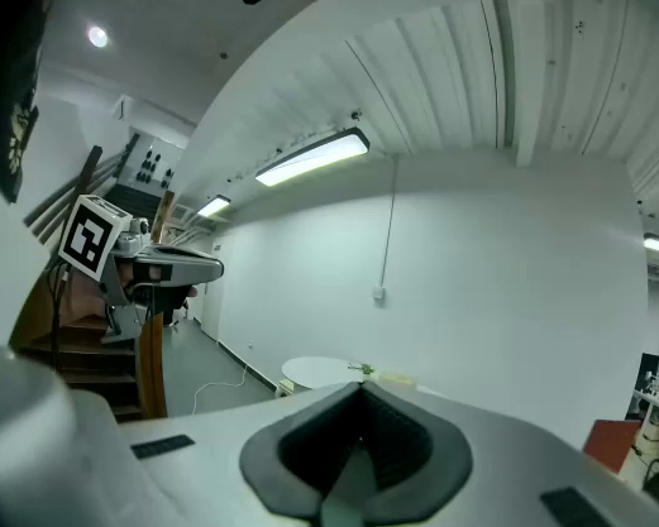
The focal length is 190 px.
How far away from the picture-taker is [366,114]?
132.4 centimetres

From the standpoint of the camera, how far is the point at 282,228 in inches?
96.52

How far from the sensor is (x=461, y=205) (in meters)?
1.19

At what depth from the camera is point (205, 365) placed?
7.468 feet

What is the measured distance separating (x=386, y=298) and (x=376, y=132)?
4.616 ft

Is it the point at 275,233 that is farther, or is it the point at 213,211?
the point at 213,211

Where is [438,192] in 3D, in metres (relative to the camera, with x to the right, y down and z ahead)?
(0.835, -0.581, 1.327)

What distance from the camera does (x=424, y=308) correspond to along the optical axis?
3.921ft

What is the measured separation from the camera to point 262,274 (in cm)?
250.0

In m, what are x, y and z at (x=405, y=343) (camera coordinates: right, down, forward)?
(0.534, 0.568, 1.215)

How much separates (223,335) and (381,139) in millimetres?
3503

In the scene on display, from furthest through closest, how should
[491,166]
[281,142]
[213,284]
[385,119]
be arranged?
[213,284] → [281,142] → [385,119] → [491,166]

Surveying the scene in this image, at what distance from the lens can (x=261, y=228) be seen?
2.81 meters

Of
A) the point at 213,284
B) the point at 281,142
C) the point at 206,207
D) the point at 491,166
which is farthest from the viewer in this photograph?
the point at 213,284

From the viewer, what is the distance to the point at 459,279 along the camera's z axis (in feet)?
3.59

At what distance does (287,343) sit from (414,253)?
1.55 meters

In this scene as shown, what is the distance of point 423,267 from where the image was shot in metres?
1.27

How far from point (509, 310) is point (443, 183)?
1062mm

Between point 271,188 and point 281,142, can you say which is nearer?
point 281,142

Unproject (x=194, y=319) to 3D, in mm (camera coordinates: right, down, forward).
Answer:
(-3304, 1248, 4115)

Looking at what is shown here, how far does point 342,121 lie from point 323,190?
0.81 metres

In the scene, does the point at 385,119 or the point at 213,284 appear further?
the point at 213,284

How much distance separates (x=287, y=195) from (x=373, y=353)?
87.97 inches
